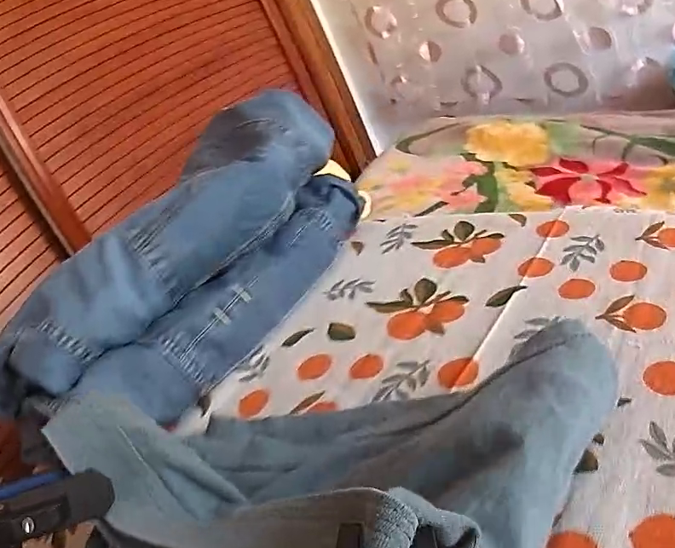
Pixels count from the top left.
**How much farther away does point <412, 74> sit than point <49, 84>? No need to be exact. Don't use digits.**
Fifty-one inches

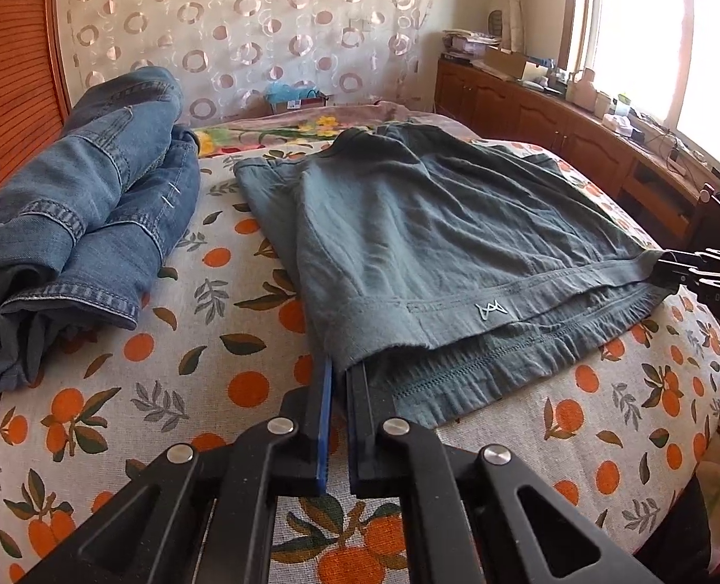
**How much farther away does point <306, 65> sit than point <117, 157>? No need to be exact. Don't use digits.**
Fifty-five inches

